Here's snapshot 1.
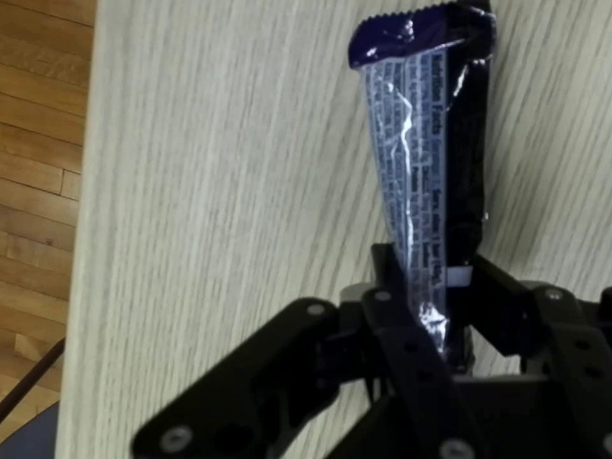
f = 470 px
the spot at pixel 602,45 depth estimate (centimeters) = 14.9
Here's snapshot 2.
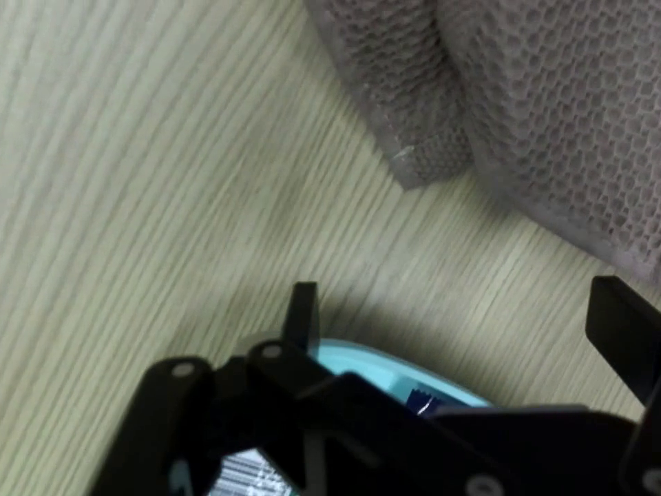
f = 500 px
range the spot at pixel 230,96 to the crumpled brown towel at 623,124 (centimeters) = 13.3
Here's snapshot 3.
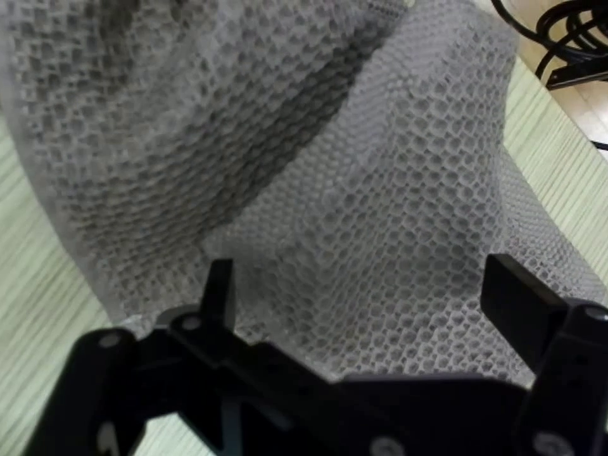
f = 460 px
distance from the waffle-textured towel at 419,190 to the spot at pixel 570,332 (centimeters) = 6.2
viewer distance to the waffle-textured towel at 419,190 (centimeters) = 15.3
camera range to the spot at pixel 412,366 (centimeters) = 16.7
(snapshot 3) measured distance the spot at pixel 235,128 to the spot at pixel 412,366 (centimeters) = 10.3
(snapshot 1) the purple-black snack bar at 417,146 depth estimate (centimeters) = 13.7
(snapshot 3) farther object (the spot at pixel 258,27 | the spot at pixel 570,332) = spot at pixel 258,27
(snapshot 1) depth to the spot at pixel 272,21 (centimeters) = 16.8
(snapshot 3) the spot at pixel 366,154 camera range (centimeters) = 14.6
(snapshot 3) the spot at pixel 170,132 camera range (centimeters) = 12.6
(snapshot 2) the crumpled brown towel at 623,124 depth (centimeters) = 15.4
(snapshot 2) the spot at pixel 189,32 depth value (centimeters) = 17.6
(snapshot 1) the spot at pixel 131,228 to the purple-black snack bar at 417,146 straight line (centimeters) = 12.4
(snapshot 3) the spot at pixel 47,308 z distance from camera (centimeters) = 15.7
